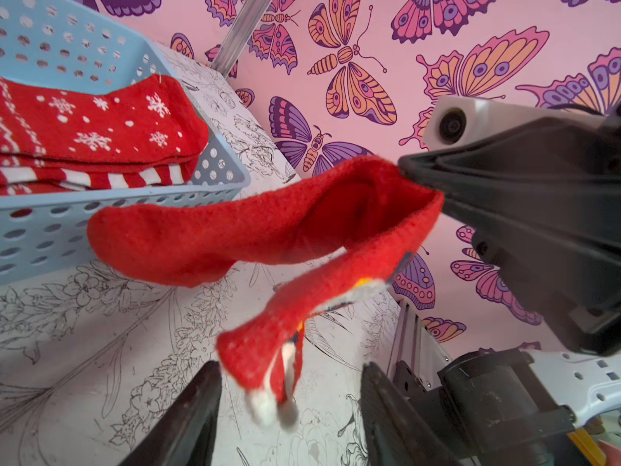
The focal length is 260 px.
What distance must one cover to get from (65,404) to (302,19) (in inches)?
28.25

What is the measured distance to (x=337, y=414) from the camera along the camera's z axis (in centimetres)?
27.6

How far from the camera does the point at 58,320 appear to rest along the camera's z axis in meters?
0.154

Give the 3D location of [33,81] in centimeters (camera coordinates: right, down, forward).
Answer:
(-26.9, -13.8, 23.1)

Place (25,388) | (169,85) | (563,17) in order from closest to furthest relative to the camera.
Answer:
(25,388), (169,85), (563,17)

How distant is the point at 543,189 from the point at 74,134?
268 millimetres

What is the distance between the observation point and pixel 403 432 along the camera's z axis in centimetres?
6.5

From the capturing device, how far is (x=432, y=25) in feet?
1.635

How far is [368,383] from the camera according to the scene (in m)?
0.089

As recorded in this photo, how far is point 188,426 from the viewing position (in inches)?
2.58

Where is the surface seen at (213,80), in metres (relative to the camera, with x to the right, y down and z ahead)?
(-0.230, -0.336, 0.593)

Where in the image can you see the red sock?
(276,233)

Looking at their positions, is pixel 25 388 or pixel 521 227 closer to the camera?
pixel 521 227

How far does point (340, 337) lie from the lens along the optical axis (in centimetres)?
36.0

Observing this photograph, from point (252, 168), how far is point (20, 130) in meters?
0.335

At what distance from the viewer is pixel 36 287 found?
155mm

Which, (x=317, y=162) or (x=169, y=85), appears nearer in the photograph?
(x=169, y=85)

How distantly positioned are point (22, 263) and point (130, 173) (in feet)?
0.336
